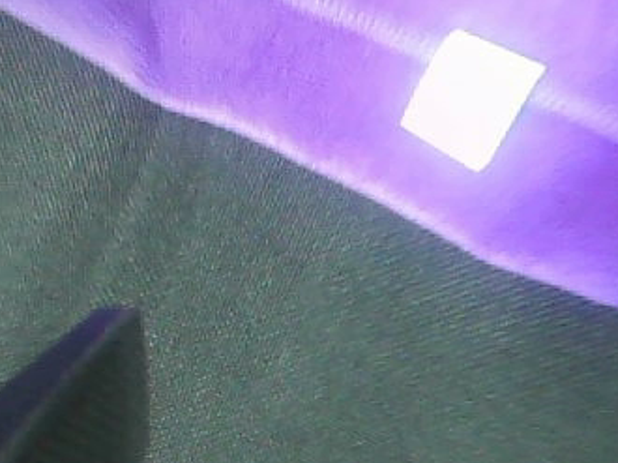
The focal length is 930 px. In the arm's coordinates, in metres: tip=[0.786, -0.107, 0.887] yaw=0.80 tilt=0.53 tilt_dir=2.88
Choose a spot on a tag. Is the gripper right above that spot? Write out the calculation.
Tag: pixel (474, 87)
Going straight down, the gripper lands at: (522, 289)
Offset right in the image ≈ -0.009 m
Offset up in the image ≈ 0.054 m
Image right, in the arm's axes = (cos(yaw), sin(yaw)) = (cos(0.80), sin(0.80)) = (0.697, 0.717)
Image up, in the arm's axes = (-sin(yaw), cos(yaw)) = (-0.717, 0.697)
Move = offset right · image right + offset up · image up = -0.009 · (0.697, 0.717) + 0.054 · (-0.717, 0.697) = (-0.045, 0.031) m
Target = tip + move = (0.786, -0.107) + (-0.045, 0.031) = (0.741, -0.076) m
Distance to move = √((-0.045)² + 0.031²) = 0.055 m
Lined up (within 0.02 m)? 0.055 ≥ 0.02, so no
